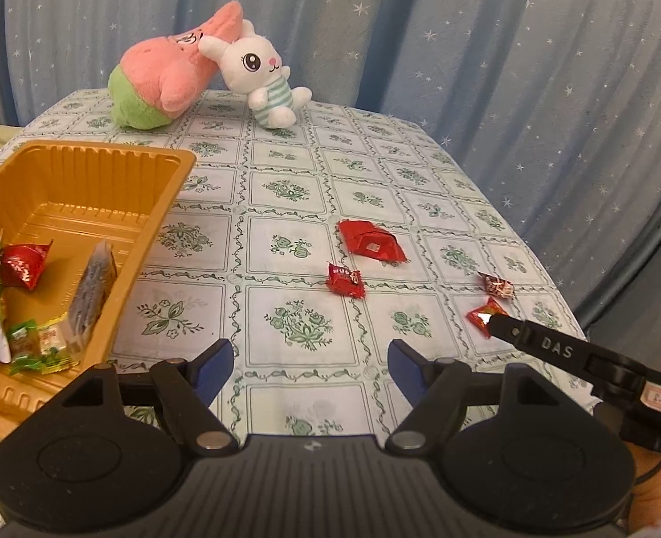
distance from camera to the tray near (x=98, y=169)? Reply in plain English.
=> The depth is 25.2 cm.
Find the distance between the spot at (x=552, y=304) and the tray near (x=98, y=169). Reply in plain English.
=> Approximately 54.2 cm.
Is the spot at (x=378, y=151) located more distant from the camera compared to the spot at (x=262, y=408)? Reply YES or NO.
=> YES.
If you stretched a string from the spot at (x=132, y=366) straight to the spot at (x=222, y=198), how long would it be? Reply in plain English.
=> Straight line: 19.7 cm.
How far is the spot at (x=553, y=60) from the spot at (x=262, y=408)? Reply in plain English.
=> My estimate is 91.4 cm.
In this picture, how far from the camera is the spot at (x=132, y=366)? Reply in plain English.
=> Approximately 19.1 cm.
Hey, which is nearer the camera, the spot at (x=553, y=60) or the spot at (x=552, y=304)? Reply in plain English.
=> The spot at (x=552, y=304) is in front.
